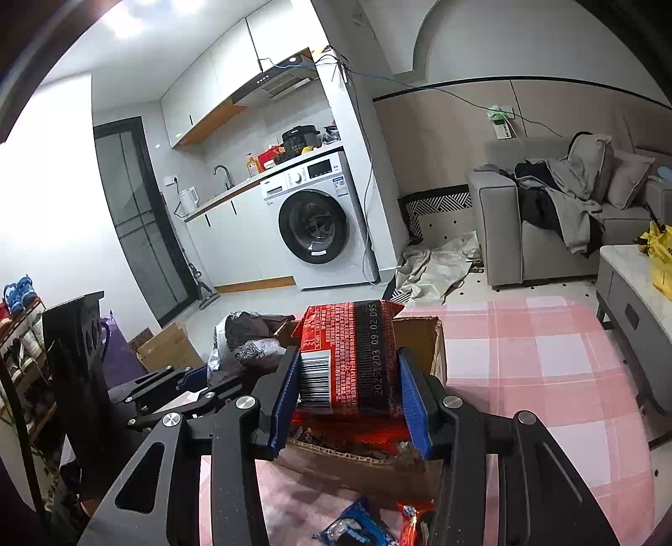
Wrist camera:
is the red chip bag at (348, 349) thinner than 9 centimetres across Yep
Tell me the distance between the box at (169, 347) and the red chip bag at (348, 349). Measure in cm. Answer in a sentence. The real-world distance between the box at (169, 347) and the red chip bag at (348, 349) is approximately 153.4 centimetres.
